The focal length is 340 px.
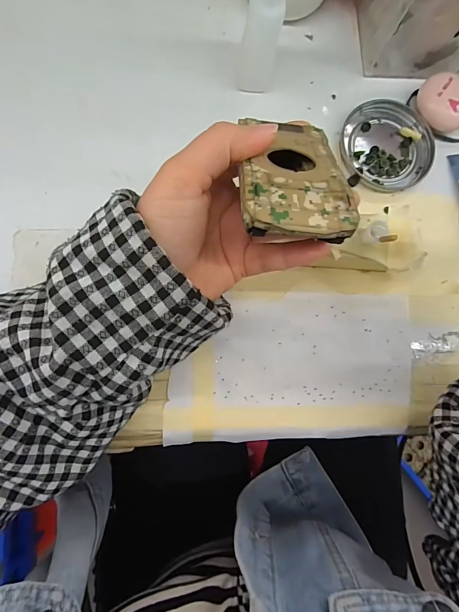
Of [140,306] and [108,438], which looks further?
[108,438]

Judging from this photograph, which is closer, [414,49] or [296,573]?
[296,573]

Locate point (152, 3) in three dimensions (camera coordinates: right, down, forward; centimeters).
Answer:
(-6.8, -26.7, 29.8)

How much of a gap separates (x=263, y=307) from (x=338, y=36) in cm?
25.7

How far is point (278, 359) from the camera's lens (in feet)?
0.860

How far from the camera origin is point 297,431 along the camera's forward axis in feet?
0.840

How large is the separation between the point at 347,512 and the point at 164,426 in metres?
0.295

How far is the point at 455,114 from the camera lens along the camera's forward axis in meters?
0.284

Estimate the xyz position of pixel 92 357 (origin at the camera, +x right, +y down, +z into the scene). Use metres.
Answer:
(-0.060, 0.023, 0.150)

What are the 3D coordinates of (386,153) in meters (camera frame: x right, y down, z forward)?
(0.132, -0.128, 0.291)

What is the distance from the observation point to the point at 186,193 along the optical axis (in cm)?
15.2

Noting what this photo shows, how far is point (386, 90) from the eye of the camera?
0.984 feet

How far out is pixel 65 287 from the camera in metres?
0.149

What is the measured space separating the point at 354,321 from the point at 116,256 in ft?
0.645

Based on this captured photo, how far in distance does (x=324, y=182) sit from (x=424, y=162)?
0.197m

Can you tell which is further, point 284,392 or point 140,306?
point 284,392

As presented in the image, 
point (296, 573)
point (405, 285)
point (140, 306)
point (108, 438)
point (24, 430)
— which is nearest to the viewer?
point (140, 306)

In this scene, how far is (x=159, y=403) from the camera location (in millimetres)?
244

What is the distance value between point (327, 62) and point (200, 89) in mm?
115

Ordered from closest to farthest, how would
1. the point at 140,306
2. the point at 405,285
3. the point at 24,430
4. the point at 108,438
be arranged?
1. the point at 140,306
2. the point at 24,430
3. the point at 108,438
4. the point at 405,285

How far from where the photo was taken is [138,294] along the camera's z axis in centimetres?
14.9

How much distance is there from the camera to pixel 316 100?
297mm

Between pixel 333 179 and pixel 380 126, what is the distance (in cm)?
18.5
